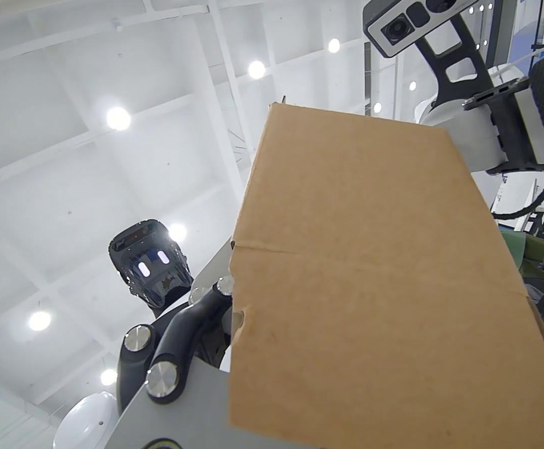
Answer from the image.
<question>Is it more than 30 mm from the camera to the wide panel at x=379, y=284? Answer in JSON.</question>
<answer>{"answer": true}</answer>
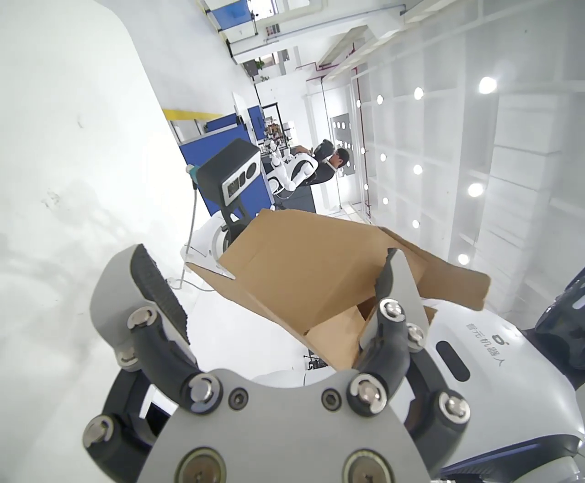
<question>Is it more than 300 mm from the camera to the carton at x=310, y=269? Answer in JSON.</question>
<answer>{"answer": false}</answer>
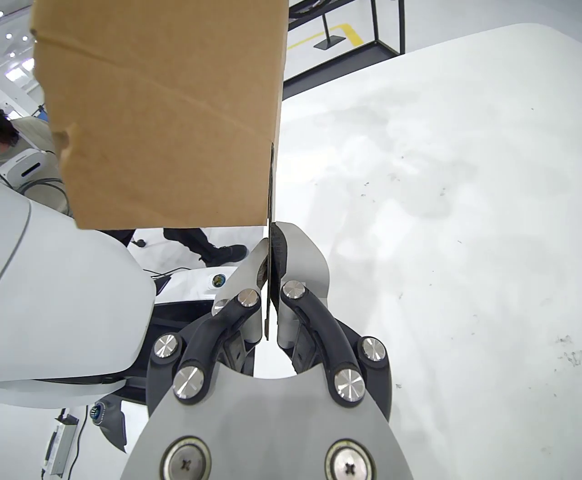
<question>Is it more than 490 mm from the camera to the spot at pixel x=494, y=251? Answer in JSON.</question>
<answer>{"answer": false}</answer>
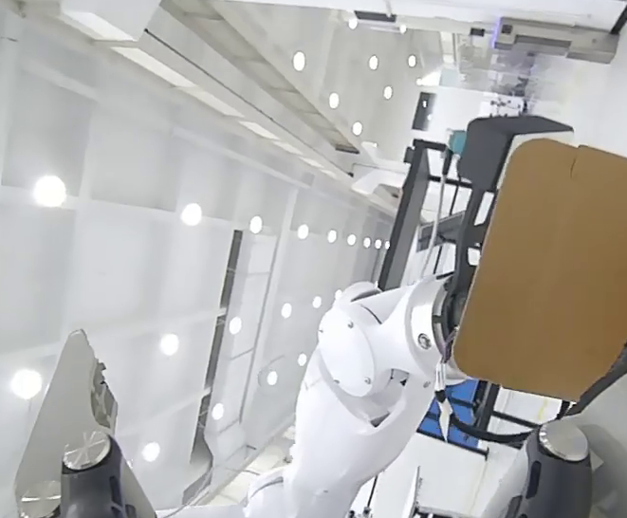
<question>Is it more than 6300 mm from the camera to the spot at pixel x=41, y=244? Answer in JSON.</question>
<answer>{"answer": false}</answer>
